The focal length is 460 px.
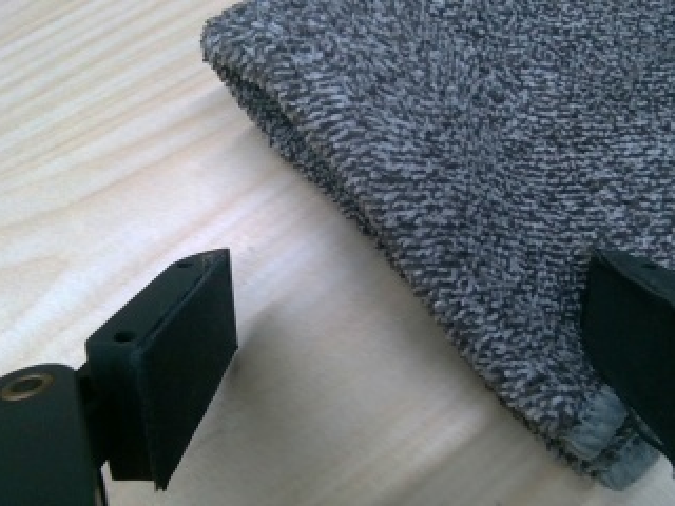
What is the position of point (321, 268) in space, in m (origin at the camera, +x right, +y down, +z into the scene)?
(-0.004, 0.004, 0.115)

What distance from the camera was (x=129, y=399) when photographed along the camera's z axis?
6.5cm

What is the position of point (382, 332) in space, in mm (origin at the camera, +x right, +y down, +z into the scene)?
(11, 19, 108)

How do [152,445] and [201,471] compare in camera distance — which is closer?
[152,445]

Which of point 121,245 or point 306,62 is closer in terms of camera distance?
point 306,62

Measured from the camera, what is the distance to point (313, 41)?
8.9 cm

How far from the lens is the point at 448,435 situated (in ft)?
0.320

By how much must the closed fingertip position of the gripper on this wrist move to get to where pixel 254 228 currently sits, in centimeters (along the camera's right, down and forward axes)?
(-3.8, -1.4, 0.8)

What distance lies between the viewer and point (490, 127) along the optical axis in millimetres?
91

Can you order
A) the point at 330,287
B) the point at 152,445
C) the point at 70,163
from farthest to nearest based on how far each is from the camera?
1. the point at 70,163
2. the point at 330,287
3. the point at 152,445

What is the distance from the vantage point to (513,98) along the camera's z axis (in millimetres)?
94

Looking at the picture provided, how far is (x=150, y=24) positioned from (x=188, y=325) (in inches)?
4.74

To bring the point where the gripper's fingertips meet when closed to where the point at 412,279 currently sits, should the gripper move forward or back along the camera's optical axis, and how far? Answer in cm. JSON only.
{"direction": "back", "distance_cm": 3.0}

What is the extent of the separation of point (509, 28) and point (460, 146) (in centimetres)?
3.4

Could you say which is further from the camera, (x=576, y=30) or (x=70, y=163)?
(x=70, y=163)

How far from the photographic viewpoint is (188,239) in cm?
12.1

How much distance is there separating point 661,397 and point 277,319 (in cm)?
7.8

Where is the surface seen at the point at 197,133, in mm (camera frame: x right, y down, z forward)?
(-40, -34, 134)

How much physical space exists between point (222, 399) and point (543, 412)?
68mm

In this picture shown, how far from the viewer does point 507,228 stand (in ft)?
0.277

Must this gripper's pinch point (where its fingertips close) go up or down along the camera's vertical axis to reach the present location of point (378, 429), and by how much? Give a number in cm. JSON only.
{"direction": "down", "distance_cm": 3.1}

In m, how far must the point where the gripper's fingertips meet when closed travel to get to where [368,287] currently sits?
0.010

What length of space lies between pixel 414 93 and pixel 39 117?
11.5cm

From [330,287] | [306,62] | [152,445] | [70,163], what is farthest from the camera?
[70,163]

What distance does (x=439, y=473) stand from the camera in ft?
0.312

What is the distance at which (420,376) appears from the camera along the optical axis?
10.3 centimetres

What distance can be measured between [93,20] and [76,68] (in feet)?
0.067
